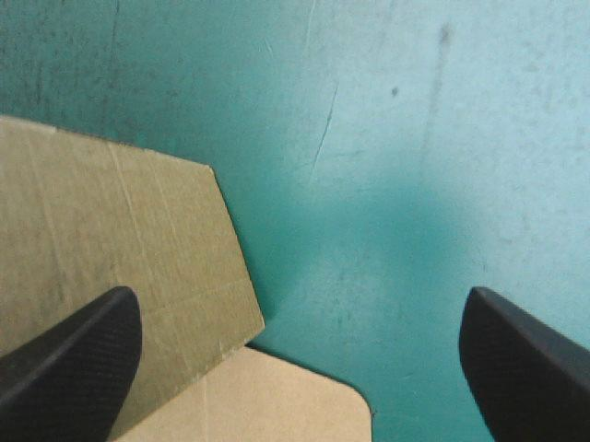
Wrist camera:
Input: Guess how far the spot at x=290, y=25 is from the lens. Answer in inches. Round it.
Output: Close to 10 in.
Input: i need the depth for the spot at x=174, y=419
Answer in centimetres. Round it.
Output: Close to 29 cm.
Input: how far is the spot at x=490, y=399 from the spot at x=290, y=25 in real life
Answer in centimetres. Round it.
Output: They're about 21 cm apart.
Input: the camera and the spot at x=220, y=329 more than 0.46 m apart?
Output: no
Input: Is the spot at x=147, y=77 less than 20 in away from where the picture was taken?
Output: yes
